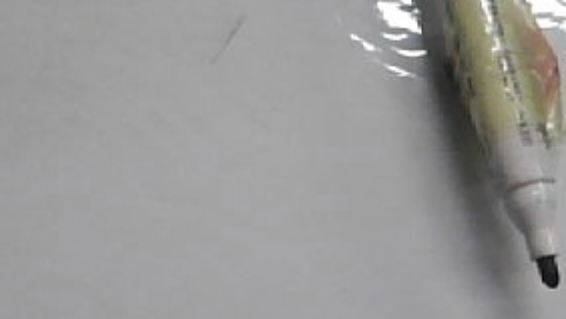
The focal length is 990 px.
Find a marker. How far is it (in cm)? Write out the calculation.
Position in the image: (506, 71)
Edge pixels: (453, 72), (545, 36)
Size in the image = √((545 − 453)² + (72 − 36)²) = 99 px
Real size ≈ 2.6 cm
Distance from the camera = focal length × real size ÷ size in the image = 990 × 2.6 ÷ 99 = 26.0 cm
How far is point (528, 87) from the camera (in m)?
0.250
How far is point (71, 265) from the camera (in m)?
0.256
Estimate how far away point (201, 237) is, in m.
0.260
